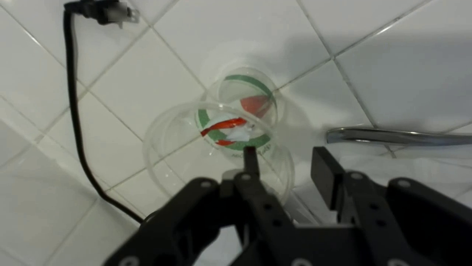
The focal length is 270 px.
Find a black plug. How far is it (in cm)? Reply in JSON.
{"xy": [108, 11], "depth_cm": 21.7}
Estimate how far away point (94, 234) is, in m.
0.359
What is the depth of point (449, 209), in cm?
10.1
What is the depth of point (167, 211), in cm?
10.1
